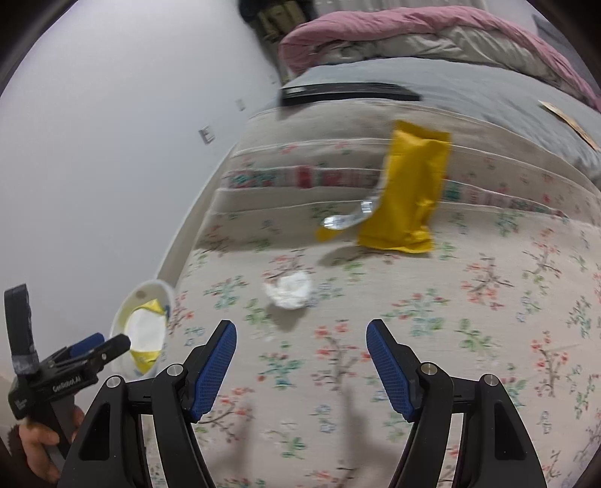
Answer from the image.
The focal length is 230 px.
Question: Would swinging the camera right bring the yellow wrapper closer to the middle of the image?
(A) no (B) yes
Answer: B

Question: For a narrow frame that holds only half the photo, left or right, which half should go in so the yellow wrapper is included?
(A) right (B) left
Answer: A

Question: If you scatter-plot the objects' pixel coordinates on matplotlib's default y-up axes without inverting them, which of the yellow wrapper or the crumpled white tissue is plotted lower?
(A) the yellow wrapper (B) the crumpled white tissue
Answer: A

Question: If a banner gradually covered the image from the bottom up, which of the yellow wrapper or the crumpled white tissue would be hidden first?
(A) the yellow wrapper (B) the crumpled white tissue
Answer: B

